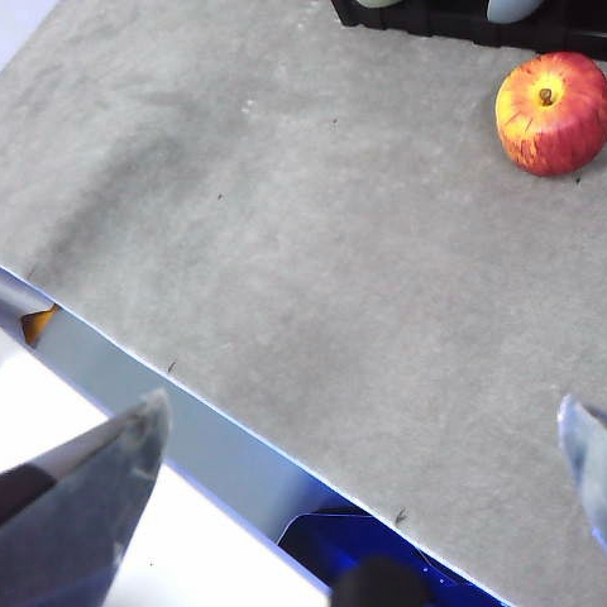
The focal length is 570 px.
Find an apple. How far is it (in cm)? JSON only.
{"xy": [554, 100], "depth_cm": 34.6}
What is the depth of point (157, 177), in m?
0.551
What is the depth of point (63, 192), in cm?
59.4
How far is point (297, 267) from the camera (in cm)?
44.3
